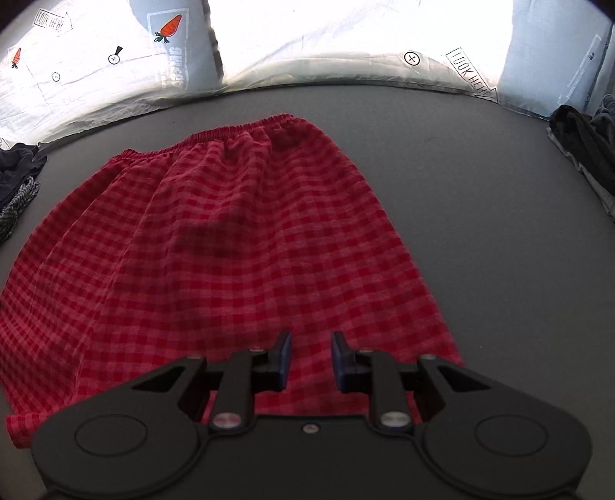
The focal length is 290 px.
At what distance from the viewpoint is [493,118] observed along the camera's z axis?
0.367 metres

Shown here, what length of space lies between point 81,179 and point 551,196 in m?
0.709

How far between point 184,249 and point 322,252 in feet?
0.357

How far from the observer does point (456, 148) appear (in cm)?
31.1

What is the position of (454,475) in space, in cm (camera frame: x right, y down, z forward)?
(2.5, 3.7, 3.7)

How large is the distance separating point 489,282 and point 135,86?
27.40 inches

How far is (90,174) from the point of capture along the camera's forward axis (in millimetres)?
356

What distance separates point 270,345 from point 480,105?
1.705 feet

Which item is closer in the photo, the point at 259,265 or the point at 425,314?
the point at 425,314

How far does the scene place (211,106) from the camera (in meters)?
0.423

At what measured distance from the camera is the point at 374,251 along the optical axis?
217 mm

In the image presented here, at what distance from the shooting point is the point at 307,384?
0.550 feet

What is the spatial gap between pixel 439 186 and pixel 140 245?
0.955 feet

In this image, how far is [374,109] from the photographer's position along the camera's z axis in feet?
1.211

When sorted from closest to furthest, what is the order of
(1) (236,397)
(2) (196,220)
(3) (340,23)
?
(1) (236,397) → (2) (196,220) → (3) (340,23)

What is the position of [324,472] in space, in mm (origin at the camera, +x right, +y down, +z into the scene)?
(2, 37, 42)

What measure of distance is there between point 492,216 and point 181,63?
0.567 meters

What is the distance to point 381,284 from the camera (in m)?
0.201

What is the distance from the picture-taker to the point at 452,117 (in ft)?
1.177

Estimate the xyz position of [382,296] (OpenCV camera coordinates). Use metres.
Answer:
(0.048, 0.020, 0.196)

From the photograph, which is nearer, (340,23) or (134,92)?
(340,23)

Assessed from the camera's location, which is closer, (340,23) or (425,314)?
(425,314)

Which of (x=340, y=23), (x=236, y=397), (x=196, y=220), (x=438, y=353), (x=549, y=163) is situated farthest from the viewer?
(x=340, y=23)
